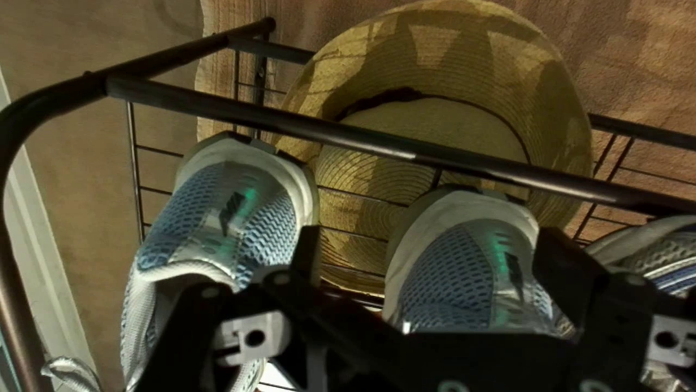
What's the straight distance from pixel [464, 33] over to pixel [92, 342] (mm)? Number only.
2441
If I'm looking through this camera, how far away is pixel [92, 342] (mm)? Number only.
2090
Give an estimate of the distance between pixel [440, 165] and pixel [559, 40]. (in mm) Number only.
353
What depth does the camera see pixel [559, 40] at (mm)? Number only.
472
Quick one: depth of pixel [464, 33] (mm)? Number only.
346
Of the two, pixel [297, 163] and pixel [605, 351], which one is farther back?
pixel [297, 163]
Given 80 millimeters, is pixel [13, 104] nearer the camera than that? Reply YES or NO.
NO
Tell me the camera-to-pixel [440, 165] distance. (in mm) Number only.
229
